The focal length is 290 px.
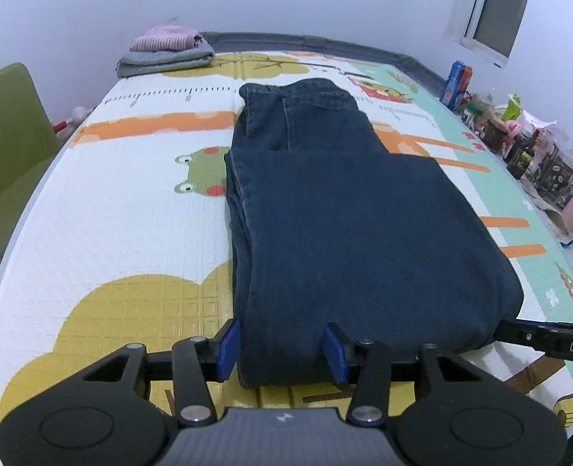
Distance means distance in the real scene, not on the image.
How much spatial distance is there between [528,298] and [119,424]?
1.514 feet

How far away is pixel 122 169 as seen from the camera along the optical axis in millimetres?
343

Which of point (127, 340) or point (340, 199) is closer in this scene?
point (127, 340)

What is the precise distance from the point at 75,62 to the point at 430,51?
2.410 metres

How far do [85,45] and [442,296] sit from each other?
2178 millimetres

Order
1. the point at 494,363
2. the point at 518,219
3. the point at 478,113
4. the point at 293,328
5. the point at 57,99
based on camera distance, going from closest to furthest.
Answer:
the point at 293,328 → the point at 494,363 → the point at 518,219 → the point at 478,113 → the point at 57,99

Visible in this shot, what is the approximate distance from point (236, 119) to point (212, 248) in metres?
0.270

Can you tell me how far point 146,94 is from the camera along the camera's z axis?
513 mm

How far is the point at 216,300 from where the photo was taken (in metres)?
0.239

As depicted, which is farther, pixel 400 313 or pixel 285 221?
pixel 285 221

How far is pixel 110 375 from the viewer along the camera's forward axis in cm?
6.9

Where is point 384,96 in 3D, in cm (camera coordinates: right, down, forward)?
(25.7, -36.1, 68.0)

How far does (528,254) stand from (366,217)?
343 millimetres

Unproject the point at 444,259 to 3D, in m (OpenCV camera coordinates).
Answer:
(0.146, 0.022, 0.243)

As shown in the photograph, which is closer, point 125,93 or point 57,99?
point 125,93

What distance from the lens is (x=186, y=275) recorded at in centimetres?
25.2

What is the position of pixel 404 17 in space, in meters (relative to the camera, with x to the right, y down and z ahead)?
(0.853, -1.587, 1.571)

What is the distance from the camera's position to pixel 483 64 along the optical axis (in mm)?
1219

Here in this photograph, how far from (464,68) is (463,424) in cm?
92.9

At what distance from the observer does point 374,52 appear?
176.4 cm

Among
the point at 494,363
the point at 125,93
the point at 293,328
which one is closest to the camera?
the point at 293,328

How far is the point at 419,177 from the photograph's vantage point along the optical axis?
0.326 meters

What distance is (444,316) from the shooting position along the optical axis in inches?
7.91
